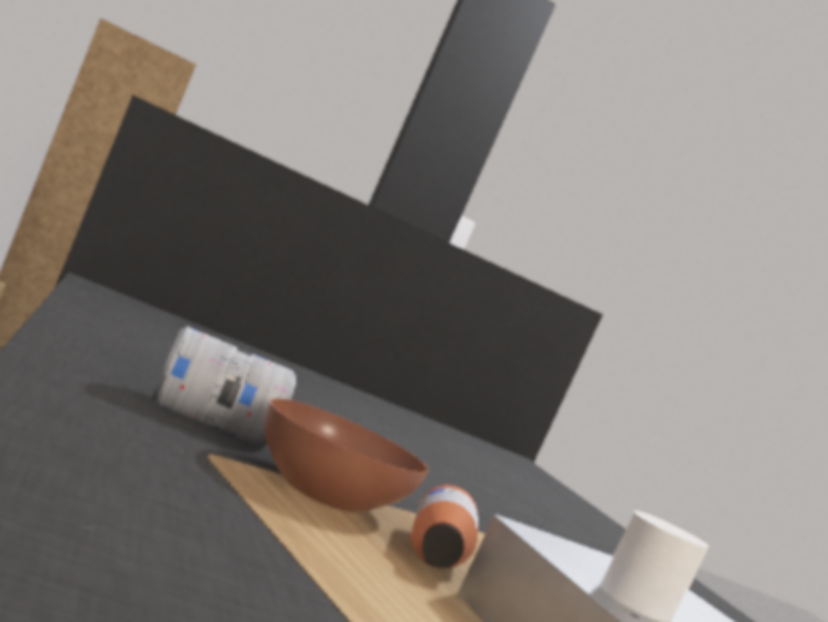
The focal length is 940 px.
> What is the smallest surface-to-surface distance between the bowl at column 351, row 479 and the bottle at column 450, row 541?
1.0 centimeters.
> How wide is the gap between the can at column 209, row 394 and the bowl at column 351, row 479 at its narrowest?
0.6 centimeters.
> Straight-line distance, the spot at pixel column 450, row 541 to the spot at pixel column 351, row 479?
9.0 centimeters.
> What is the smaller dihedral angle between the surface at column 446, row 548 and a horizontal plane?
90°.
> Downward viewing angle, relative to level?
0°.
